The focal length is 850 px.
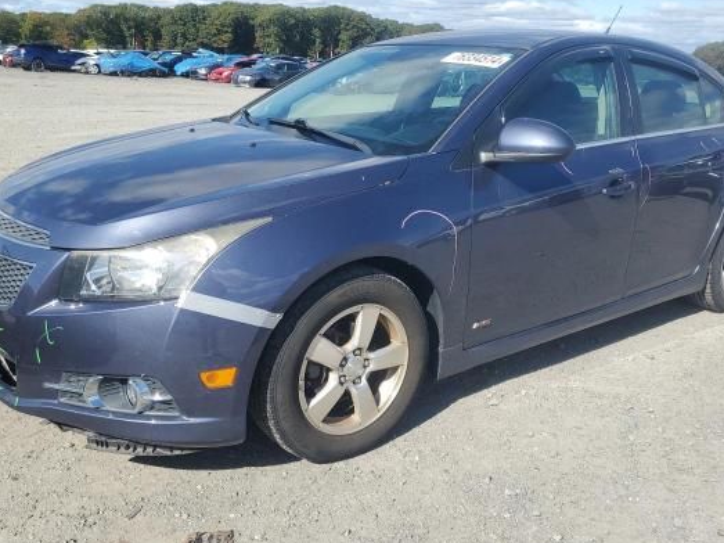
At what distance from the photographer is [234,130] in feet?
14.4

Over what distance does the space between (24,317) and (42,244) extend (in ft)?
0.93

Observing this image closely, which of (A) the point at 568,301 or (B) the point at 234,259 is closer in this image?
(B) the point at 234,259

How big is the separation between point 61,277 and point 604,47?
311cm

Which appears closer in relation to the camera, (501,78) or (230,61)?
(501,78)

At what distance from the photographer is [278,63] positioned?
43.6 metres

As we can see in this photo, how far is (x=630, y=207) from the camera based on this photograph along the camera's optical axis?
4.48 m

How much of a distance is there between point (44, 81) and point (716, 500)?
3835 cm

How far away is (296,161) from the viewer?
367 cm

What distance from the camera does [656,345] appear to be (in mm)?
5101

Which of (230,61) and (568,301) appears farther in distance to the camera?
(230,61)

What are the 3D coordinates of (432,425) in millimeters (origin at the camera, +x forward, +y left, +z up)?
(3962, -329, -717)

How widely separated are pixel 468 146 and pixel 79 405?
1.96 meters

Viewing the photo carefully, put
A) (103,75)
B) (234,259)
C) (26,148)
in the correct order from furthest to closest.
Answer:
1. (103,75)
2. (26,148)
3. (234,259)

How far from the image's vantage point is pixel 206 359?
3085 mm

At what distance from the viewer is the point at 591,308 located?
4501 millimetres

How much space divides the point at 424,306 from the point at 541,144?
878 mm

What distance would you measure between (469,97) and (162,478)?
2.17 metres

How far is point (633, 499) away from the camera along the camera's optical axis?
3.42m

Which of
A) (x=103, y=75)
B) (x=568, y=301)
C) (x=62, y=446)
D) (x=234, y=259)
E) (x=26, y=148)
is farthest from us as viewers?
(x=103, y=75)

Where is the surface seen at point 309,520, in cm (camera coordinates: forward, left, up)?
(320, 20, -93)

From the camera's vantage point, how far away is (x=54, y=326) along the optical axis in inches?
121

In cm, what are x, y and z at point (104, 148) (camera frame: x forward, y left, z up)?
(421, 127, 61)
